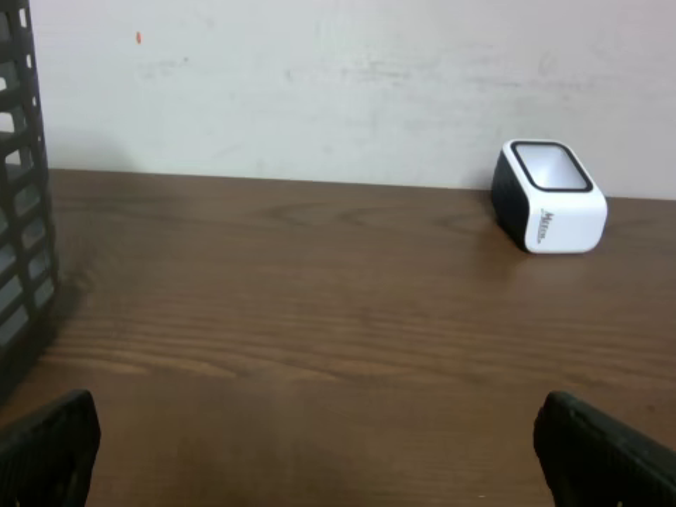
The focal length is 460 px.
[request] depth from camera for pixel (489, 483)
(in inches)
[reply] 10.4in
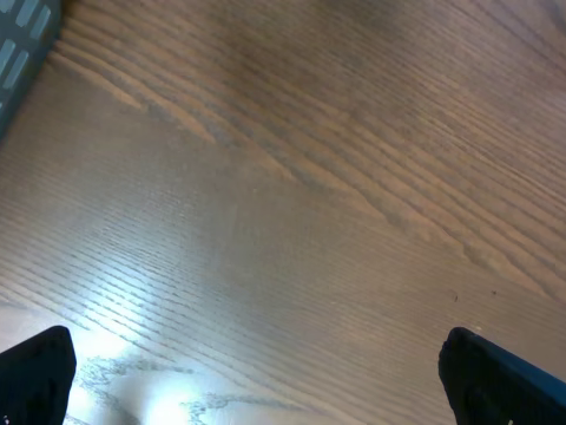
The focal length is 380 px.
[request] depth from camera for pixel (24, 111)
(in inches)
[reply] 11.0in
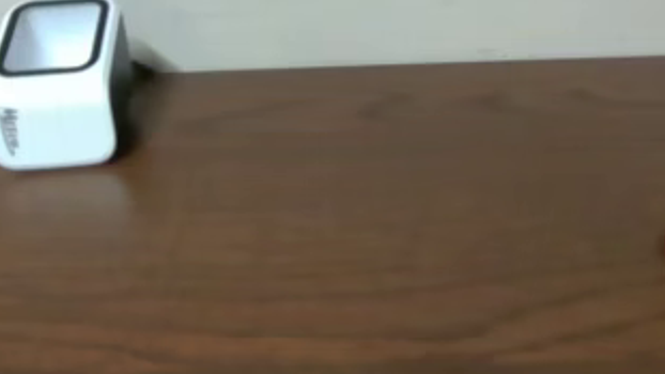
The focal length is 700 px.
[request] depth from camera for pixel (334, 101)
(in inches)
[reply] 21.8in
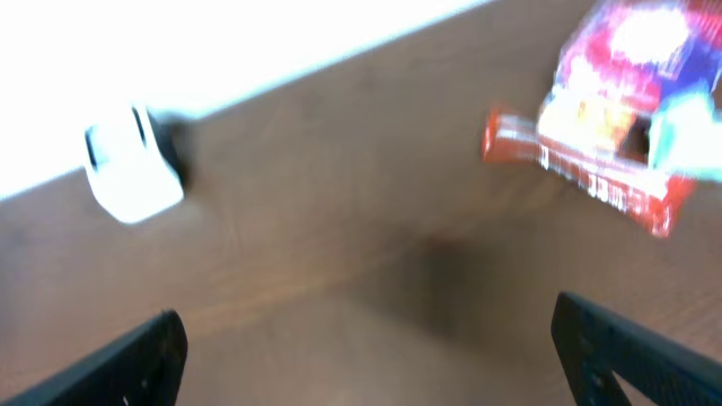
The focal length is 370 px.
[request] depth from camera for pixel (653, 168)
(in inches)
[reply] 12.1in
